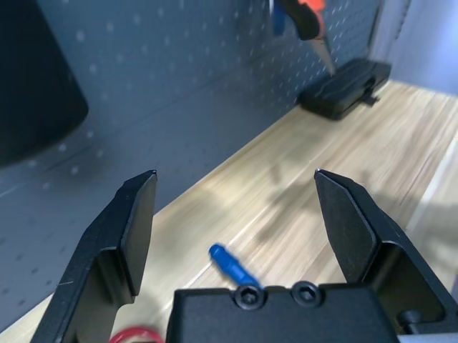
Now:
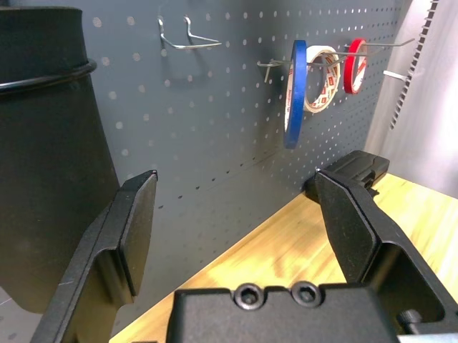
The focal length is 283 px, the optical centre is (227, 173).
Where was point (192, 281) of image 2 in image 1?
[186, 195]
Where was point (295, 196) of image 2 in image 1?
[290, 109]
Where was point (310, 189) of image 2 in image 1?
[306, 102]
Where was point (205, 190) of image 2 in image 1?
[186, 92]
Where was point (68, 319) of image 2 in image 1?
on the gripper
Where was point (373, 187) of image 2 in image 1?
[372, 95]
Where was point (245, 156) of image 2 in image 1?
[228, 54]
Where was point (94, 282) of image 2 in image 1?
on the gripper
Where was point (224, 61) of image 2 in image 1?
out of view
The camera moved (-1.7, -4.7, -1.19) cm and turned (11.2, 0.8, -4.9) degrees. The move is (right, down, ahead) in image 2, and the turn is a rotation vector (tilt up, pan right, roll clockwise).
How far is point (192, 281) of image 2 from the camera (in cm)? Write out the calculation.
Same point in image 1: (186, 195)
Lens distortion: small
With the camera's turn undone = (186, 195) rotated by (-11.2, -0.8, 4.9) degrees = (176, 248)
Shift in y = 248 - 281 = -33 px
Pixels from centre = 248 - 173 = 75 px
Depth = (focal length * move down - pixels from centre * move ahead) / shift = (283 * (-4.7) - 75 * (-1.19)) / (-33) = (-1330.1 - (-89.25)) / (-33) = -1240.85 / (-33) = 37.6 cm
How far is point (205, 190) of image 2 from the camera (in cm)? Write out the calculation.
Same point in image 1: (186, 92)
Lens distortion: small
With the camera's turn undone = (186, 92) rotated by (-11.2, -0.8, 4.9) degrees = (188, 146)
Shift in y = 146 - 190 = -44 px
Pixels from centre = 146 - 173 = -27 px
Depth = (focal length * move down - pixels from centre * move ahead) / shift = (283 * (-4.7) - (-27) * (-1.19)) / (-44) = (-1330.1 - 32.13) / (-44) = -1362.23 / (-44) = 31.0 cm
